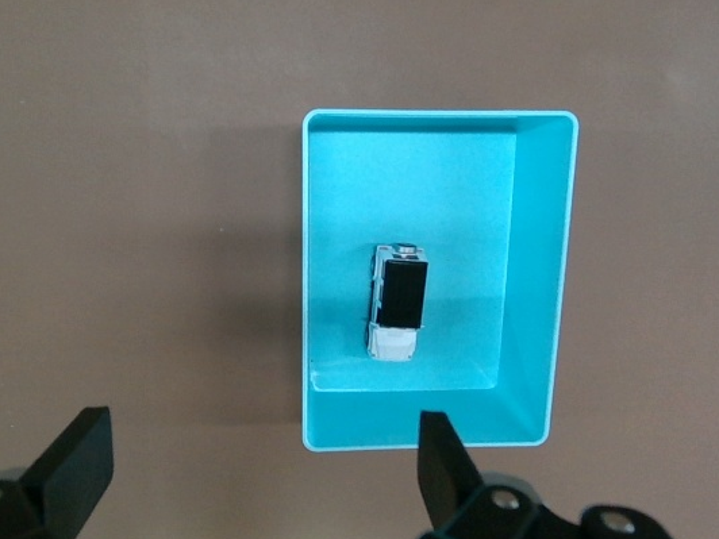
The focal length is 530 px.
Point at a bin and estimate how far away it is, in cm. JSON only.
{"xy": [541, 261], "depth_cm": 50.8}
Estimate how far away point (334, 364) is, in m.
0.591
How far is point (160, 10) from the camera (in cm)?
51.8
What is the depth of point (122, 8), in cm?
51.7
